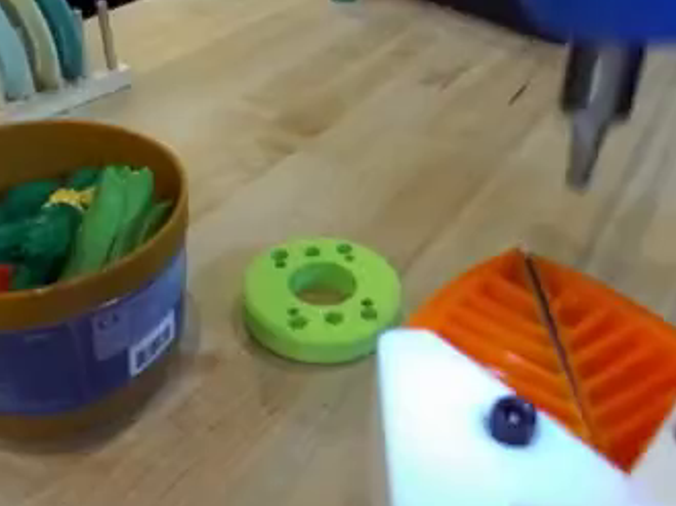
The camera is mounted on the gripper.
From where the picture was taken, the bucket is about 29.7 cm away.
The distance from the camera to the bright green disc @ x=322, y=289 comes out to 42.9 cm.
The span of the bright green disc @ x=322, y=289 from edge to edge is 8.4 cm.
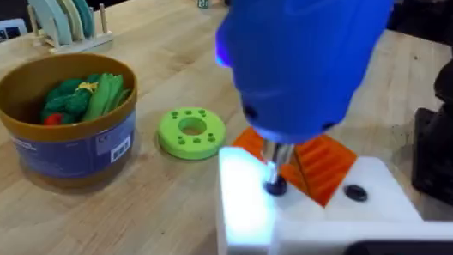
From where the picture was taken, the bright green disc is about 42.7 cm away.
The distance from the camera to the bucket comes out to 29.1 cm.
